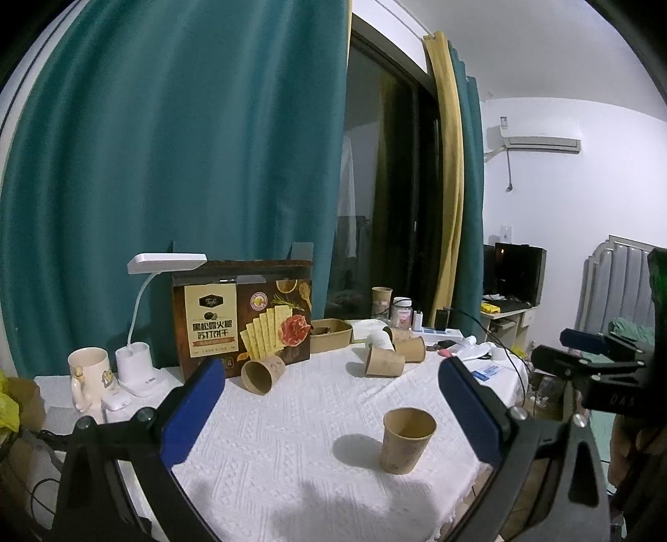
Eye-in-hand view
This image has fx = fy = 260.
the point at (307, 376) distance from lens: 22.8 inches.
d(the point at (199, 157), the point at (307, 376)): 22.8 inches.
the point at (199, 157) distance to camera: 19.2 inches.
more remote of the point at (459, 195) and the point at (176, 205): The point at (459, 195).
